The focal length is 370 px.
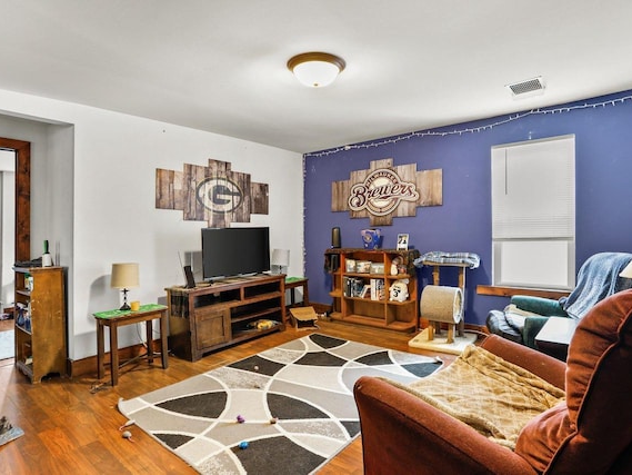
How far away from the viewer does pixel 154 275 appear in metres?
3.80

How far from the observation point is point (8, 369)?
332 cm

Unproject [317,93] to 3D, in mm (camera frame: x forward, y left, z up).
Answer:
(3188, -8, 1249)

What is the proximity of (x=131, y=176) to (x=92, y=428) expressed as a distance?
2273 millimetres

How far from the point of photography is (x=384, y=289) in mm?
4506

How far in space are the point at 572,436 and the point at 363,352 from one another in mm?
2831

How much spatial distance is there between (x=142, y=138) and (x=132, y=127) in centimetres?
13

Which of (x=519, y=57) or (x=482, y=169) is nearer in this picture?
(x=519, y=57)

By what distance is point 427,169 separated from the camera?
4486 millimetres

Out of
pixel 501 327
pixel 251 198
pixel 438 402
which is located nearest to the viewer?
pixel 438 402

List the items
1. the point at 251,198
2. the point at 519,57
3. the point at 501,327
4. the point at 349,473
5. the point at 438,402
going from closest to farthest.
the point at 438,402, the point at 349,473, the point at 519,57, the point at 501,327, the point at 251,198

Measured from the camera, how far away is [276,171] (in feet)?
17.1

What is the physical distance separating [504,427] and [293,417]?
1.39 m

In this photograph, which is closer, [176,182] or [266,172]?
[176,182]

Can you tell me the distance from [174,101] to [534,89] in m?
3.14

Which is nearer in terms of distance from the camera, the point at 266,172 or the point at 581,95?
the point at 581,95

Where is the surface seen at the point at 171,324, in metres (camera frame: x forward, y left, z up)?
(3.71, 1.48, -0.89)

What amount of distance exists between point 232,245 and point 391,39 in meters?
2.71

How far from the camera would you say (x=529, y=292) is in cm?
381

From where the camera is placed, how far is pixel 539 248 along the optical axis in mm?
3833

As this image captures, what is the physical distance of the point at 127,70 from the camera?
8.64 ft

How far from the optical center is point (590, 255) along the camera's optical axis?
3499 millimetres

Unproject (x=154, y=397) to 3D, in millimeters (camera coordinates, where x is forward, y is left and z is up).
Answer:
(2712, 1208, -1198)
